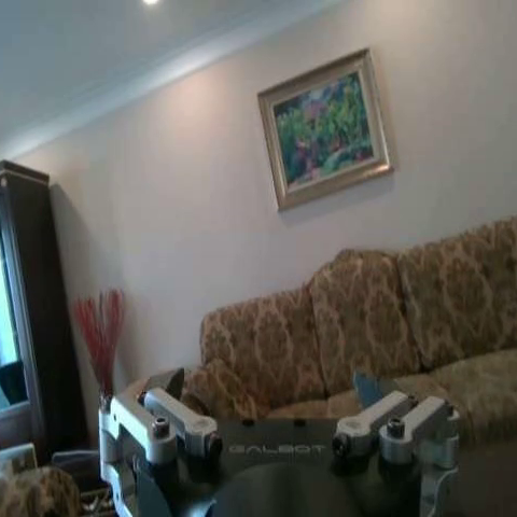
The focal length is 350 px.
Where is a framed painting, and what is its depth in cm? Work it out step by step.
Position in the image: (324, 131)
Endpoints: (267, 139), (381, 118)
Size in the image = √((381 − 267)² + (139 − 118)²) = 116 px
Real size ≈ 78.0 cm
Distance = focal length × real size ÷ size in the image = 350 × 78.0 ÷ 116 = 235.3 cm
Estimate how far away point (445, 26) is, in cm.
226.3
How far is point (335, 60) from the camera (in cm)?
238.7
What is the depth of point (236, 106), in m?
2.580
